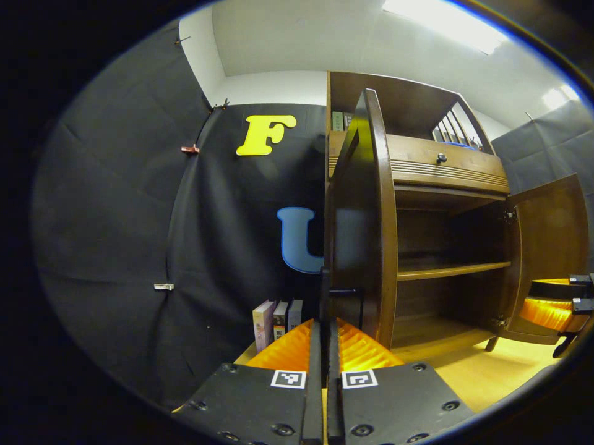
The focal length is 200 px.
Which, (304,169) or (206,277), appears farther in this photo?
(304,169)

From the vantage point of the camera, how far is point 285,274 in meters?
0.82

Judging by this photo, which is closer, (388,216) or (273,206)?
(388,216)

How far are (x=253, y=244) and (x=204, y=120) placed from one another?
2.907ft

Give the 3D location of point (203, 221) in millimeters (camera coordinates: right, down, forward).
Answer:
(-433, -6, 841)

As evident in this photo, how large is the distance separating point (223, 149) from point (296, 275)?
0.79 metres

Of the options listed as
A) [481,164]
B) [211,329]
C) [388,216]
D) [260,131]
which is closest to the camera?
[388,216]

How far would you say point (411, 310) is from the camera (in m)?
0.66

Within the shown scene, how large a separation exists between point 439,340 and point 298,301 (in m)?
0.51

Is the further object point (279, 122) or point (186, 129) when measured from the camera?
point (279, 122)

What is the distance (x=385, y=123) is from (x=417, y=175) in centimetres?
62.5

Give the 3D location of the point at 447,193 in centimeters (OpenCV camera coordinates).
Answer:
(37.2, -8.5, 38.5)

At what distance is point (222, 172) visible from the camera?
891mm

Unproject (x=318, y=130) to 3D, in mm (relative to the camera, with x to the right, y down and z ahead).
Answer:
(104, -566, 956)

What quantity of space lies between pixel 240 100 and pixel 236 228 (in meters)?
0.98

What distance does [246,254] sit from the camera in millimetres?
828

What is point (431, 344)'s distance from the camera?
396 millimetres

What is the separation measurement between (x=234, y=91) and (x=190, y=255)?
1255 mm

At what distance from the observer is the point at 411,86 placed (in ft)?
1.69

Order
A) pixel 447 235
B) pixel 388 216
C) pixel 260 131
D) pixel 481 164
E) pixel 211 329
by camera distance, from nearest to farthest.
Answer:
pixel 388 216
pixel 481 164
pixel 447 235
pixel 211 329
pixel 260 131

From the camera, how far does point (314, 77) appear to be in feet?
3.79

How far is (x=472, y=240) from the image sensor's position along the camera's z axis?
0.52 m

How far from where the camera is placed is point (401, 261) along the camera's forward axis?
0.67 metres
